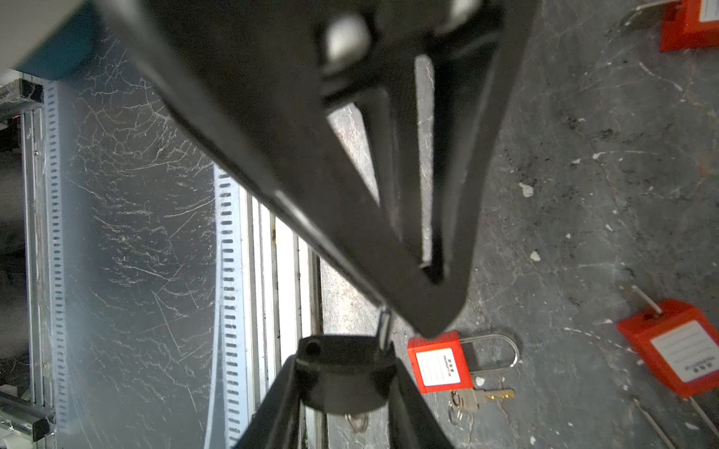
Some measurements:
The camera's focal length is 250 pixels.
Does a rightward nudge carry the key at (x=468, y=399) away from the centre or toward the centre of the image?

away from the centre

Would a small pan to the left move the key at (x=468, y=399) closer to the edge of the picture?

yes

